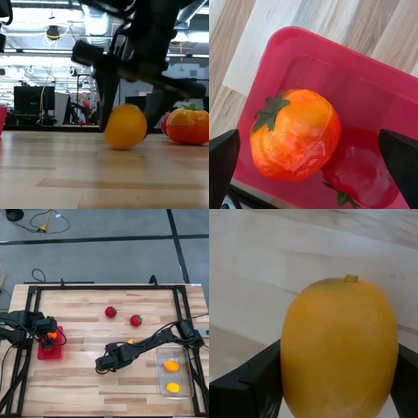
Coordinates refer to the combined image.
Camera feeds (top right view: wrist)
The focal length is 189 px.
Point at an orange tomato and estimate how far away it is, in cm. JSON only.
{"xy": [296, 136], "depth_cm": 12.5}
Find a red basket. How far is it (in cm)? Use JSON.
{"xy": [394, 105], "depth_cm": 19.6}
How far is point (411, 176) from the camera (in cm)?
8.1
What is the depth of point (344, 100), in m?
0.201
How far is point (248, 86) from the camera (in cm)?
21.0
